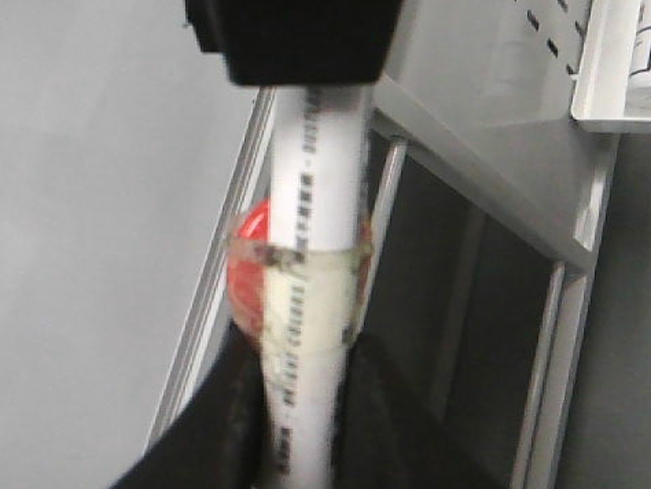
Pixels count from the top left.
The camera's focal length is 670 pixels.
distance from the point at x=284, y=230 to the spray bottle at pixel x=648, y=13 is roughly 21.2 inches
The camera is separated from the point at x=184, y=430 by 3.3 inches.
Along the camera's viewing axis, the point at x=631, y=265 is 36.9 inches out.
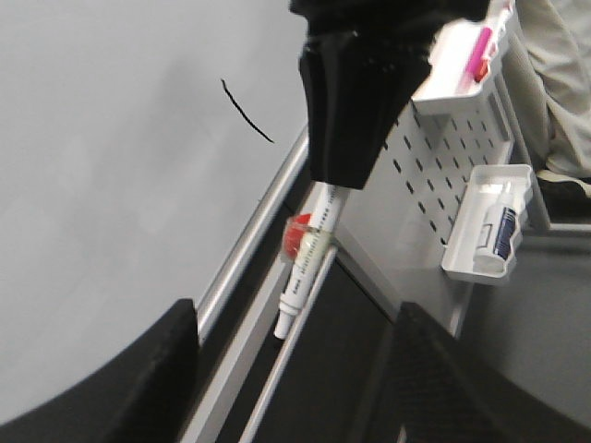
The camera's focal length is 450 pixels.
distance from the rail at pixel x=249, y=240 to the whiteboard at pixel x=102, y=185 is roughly 4.7 inches
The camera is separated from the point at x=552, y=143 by 38.2 inches.
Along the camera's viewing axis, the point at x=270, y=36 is 14.6 inches out.
